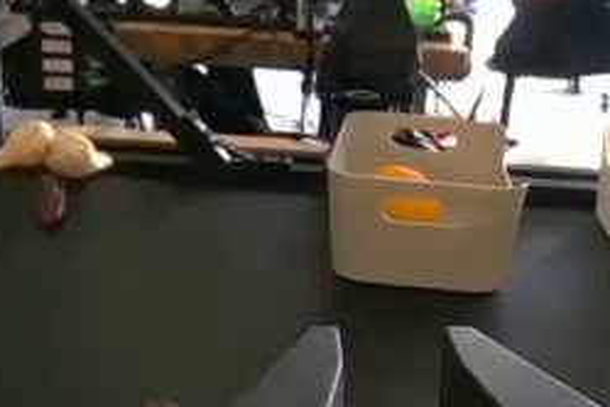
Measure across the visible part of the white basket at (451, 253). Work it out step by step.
Actual size ≈ 13.1 cm
Edges: (328, 193), (521, 211)
Size in the image = √((521 - 328)² + (211 - 193)²) = 194 px
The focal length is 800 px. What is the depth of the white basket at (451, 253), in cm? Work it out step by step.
Depth = focal length · actual size / size in the image = 800 · 13.1 / 194 = 54.0 cm
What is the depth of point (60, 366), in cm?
44.6
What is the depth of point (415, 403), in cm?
42.7
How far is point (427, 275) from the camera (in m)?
0.565
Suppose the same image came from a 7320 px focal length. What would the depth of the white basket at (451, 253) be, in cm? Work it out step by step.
Depth = focal length · actual size / size in the image = 7320 · 13.1 / 194 = 494.3 cm
